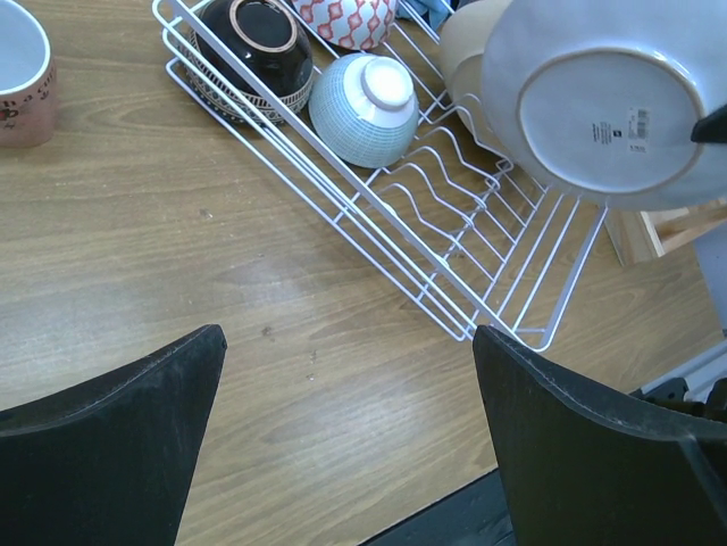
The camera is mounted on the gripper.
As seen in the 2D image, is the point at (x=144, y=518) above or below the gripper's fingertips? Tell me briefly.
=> The point at (x=144, y=518) appears below the gripper's fingertips in the 2D image.
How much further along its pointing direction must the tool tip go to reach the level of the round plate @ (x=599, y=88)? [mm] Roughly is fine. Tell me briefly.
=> Estimated 208 mm.
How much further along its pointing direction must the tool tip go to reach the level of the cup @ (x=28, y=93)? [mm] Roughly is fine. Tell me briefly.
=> Estimated 167 mm.
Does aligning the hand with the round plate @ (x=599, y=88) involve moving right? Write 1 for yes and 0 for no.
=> 1
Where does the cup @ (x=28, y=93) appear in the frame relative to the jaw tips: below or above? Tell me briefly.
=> The cup @ (x=28, y=93) appears above the jaw tips in the frame.
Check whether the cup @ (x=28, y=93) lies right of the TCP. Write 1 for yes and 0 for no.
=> 0
